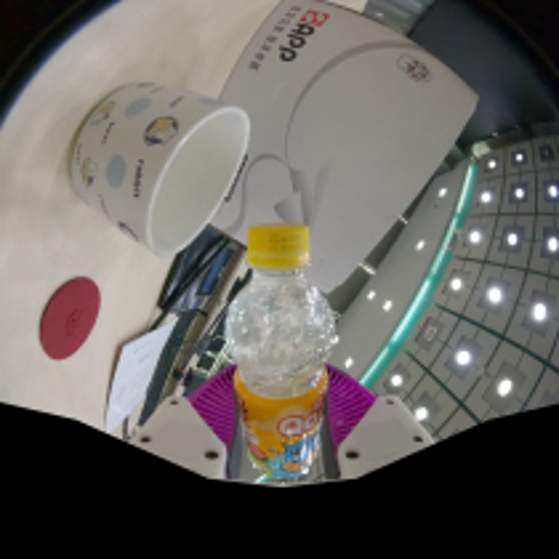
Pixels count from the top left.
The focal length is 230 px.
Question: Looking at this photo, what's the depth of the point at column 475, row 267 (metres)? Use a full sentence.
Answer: The distance between the lens and the point at column 475, row 267 is 2.096m.

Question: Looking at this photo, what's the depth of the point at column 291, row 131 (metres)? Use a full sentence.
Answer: The distance between the lens and the point at column 291, row 131 is 0.183m.

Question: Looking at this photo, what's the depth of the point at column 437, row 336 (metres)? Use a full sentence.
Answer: The distance between the lens and the point at column 437, row 336 is 2.280m.

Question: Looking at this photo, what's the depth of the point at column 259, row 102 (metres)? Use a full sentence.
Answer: The distance between the lens and the point at column 259, row 102 is 0.172m.

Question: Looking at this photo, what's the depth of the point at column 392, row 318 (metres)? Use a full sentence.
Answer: The distance between the lens and the point at column 392, row 318 is 3.465m.

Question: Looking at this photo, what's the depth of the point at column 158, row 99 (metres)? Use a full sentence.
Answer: The distance between the lens and the point at column 158, row 99 is 0.072m.

